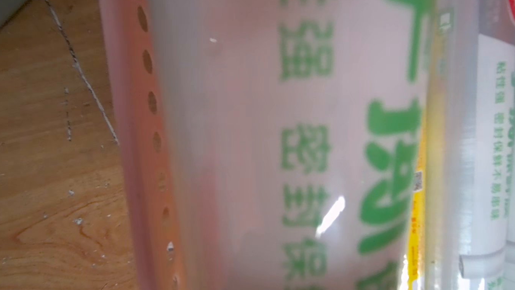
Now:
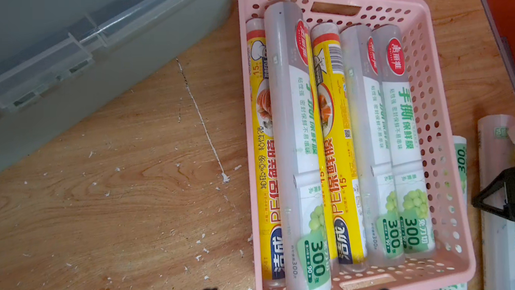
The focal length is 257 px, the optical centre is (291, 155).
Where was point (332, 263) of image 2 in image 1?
out of view
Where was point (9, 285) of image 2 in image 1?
out of view
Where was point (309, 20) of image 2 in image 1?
out of view
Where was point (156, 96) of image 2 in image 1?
[17, 89]
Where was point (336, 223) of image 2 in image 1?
out of view
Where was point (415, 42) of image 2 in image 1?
out of view
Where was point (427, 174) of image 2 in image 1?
out of view
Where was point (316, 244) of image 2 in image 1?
out of view
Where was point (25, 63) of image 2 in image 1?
out of view
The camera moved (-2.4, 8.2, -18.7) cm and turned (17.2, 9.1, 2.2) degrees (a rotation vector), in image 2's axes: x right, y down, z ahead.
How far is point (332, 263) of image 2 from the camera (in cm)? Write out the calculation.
In image 1: out of view, so can't triangulate
Depth by eye ≈ 30.0 cm
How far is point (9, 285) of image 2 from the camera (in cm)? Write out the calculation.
In image 1: out of view, so can't triangulate
Depth by eye ≈ 25.6 cm
